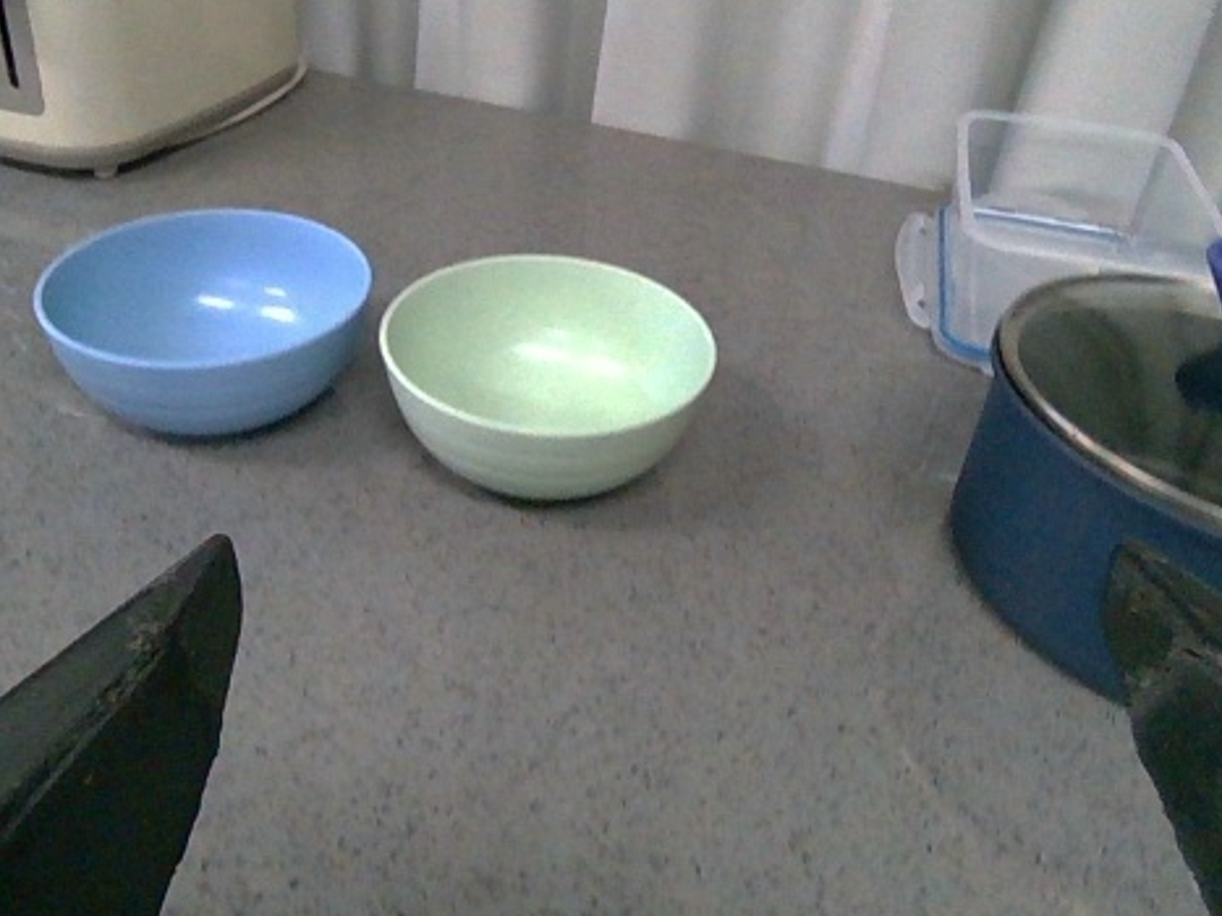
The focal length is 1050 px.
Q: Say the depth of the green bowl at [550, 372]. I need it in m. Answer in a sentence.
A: The green bowl at [550, 372] has a depth from the camera of 0.48 m.
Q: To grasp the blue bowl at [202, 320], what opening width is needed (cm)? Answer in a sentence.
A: The real-world width of the blue bowl at [202, 320] is close to 12 cm.
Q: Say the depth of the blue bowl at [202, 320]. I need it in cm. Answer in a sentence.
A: The blue bowl at [202, 320] lies at roughly 48 cm from the camera.
